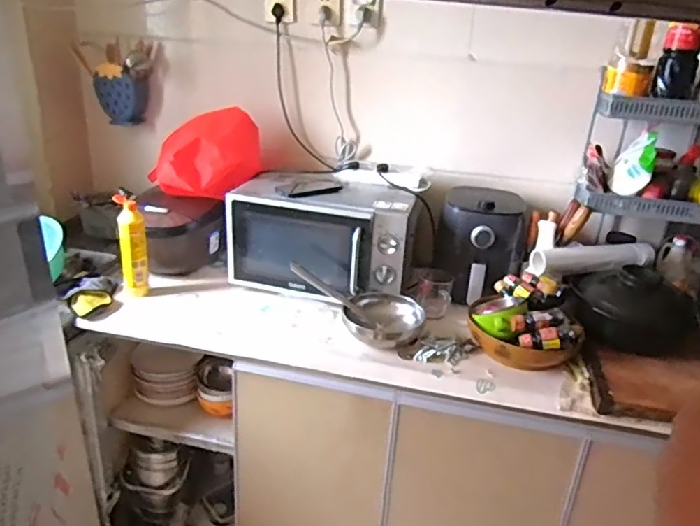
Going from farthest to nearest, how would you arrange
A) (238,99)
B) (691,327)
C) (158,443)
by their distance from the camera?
1. (238,99)
2. (158,443)
3. (691,327)

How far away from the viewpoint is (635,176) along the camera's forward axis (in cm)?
120.1

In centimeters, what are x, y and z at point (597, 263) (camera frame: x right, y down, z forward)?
(56.0, 0.1, 122.7)

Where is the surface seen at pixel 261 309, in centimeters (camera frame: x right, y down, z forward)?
(-21.1, 11.1, 129.8)

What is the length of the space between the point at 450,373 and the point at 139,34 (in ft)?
4.152

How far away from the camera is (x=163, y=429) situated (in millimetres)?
1361

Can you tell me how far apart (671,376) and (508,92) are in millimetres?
803

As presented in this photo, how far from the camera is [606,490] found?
1.106 meters

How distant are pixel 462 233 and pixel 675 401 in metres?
0.565

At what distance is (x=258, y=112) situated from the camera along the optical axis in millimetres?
1734

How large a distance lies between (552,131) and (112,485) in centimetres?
148.3

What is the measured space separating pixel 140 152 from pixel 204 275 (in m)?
0.505

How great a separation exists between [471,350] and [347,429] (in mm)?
394

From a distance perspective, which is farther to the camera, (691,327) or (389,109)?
(389,109)

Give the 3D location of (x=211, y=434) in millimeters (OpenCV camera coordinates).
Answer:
(-352, 433, 1376)

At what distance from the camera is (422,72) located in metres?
1.453

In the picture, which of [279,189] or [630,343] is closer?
[630,343]

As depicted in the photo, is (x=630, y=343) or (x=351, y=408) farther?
(x=351, y=408)

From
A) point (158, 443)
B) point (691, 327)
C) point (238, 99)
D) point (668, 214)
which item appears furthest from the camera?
point (238, 99)

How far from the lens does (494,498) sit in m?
1.219

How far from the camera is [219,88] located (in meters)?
1.666

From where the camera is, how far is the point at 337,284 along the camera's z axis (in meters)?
1.348

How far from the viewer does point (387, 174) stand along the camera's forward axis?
1.381 m
